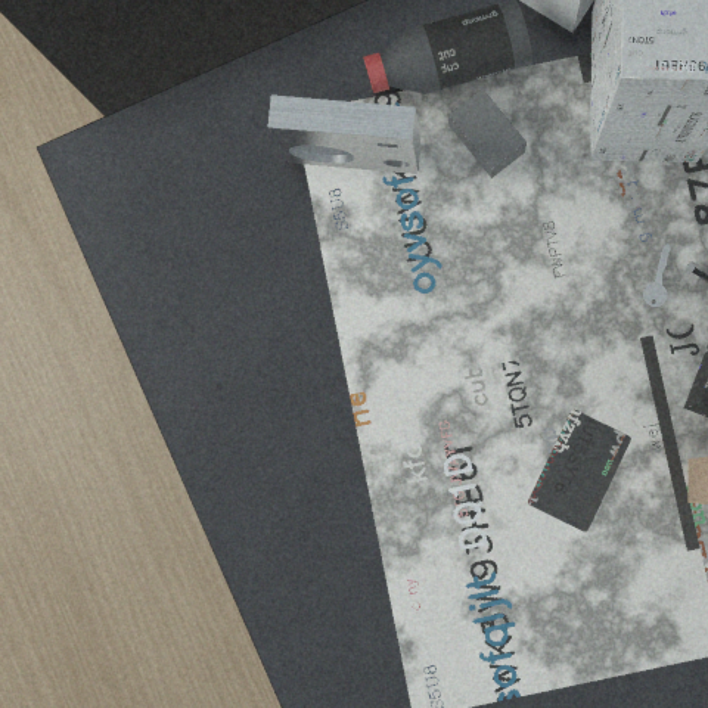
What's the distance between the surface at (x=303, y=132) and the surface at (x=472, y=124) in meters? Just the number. 0.147
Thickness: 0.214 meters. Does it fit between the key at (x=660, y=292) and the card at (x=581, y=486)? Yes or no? No
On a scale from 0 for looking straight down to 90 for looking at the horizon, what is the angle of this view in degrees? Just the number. 8
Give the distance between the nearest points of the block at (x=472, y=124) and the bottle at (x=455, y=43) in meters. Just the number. 0.011
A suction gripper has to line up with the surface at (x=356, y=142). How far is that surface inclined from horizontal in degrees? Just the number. 90
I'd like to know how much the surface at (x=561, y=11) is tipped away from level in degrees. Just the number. 90
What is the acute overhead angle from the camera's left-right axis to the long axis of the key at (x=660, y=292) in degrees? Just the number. 83
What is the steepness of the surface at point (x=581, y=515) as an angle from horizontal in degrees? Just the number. 0
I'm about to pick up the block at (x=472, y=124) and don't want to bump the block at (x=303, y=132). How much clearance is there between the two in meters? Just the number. 0.028
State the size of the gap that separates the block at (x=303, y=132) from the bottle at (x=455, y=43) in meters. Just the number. 0.033
